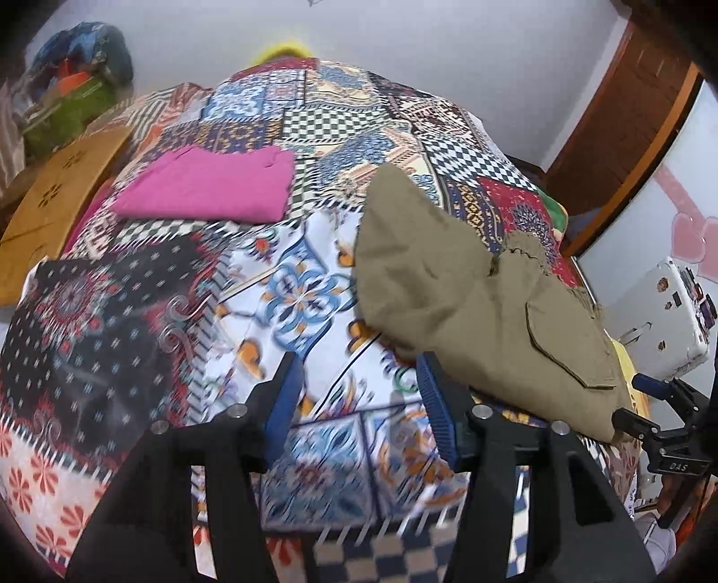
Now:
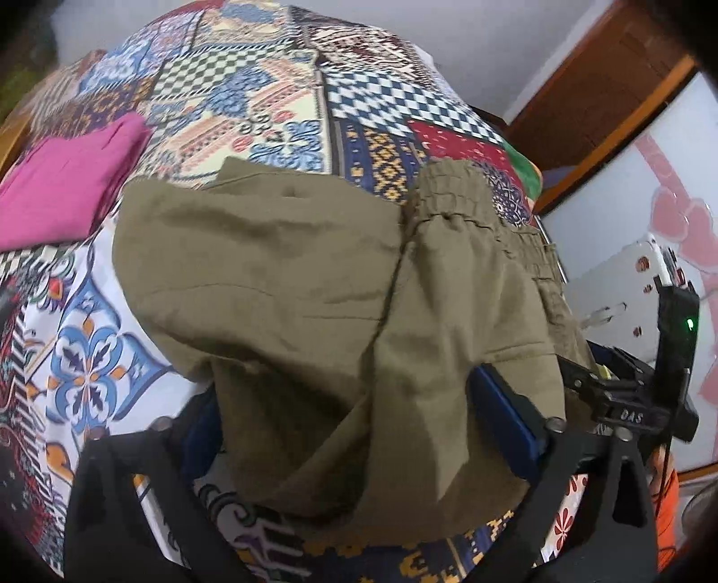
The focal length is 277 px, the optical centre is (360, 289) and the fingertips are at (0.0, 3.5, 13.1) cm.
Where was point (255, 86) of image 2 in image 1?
[386, 148]
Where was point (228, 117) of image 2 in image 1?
[377, 166]
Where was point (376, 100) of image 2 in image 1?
[455, 162]
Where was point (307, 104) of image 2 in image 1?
[421, 164]
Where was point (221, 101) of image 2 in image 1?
[371, 154]
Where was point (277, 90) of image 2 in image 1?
[400, 153]
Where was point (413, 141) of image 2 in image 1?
[481, 191]
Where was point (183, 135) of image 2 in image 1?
[354, 171]
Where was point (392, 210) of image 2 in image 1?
[477, 231]
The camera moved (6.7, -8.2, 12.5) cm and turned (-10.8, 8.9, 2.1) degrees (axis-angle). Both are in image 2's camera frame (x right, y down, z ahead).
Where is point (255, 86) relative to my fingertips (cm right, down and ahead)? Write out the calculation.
Match in image 1: (386, 148)
Lens distortion: too large to triangulate
Estimated depth ≈ 17.6 cm
Right of the camera ≈ -9.0 cm
Down from the camera ≈ -17.4 cm
Offset = (right, down, depth) − fingertips = (-9.0, -17.4, 17.6) − (0.0, 3.5, 13.1) = (-9.0, -20.9, 4.5) cm
Is that point where the fingertips would close? no
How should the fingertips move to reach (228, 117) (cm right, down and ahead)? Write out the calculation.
Match in image 1: (377, 166)
Lens distortion: too large to triangulate
Estimated depth ≈ 16.0 cm
Right of the camera ≈ -9.9 cm
Down from the camera ≈ -12.9 cm
Offset = (right, down, depth) − fingertips = (-9.9, -12.9, 16.0) − (0.0, 3.5, 13.1) = (-9.9, -16.4, 2.9) cm
Is that point where the fingertips would close? no
